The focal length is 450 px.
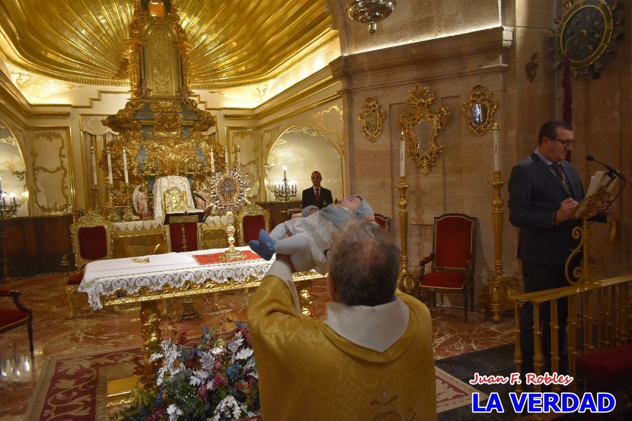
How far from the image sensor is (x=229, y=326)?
4.81m

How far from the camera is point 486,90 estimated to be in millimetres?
5160

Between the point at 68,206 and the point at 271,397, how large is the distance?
34.3ft

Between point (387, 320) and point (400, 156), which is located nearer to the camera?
point (387, 320)

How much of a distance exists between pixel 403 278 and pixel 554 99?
8.73 ft

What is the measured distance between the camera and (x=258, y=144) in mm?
12672

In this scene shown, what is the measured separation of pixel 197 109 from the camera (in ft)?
34.6

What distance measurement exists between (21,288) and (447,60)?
7.62 meters

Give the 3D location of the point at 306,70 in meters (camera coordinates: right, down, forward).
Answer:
(-0.20, -3.10, 10.02)

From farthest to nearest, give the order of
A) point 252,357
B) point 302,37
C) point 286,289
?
point 302,37 → point 252,357 → point 286,289

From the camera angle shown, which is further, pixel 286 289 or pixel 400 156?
pixel 400 156

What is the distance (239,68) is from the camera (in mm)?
12445

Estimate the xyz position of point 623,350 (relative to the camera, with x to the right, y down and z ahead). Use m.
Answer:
(1.72, 0.78, 2.54)

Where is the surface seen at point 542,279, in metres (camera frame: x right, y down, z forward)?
(1.56, 0.48, 3.13)

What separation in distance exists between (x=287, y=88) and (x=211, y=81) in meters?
3.09

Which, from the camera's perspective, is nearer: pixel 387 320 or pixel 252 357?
pixel 387 320

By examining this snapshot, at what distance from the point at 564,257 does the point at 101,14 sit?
38.4 ft

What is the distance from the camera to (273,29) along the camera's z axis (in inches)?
420

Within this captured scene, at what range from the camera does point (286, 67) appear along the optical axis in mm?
11094

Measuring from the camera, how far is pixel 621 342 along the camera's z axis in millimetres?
2922

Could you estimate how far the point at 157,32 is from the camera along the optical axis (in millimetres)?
10219

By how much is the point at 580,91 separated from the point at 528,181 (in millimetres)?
2213

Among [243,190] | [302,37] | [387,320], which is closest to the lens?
[387,320]
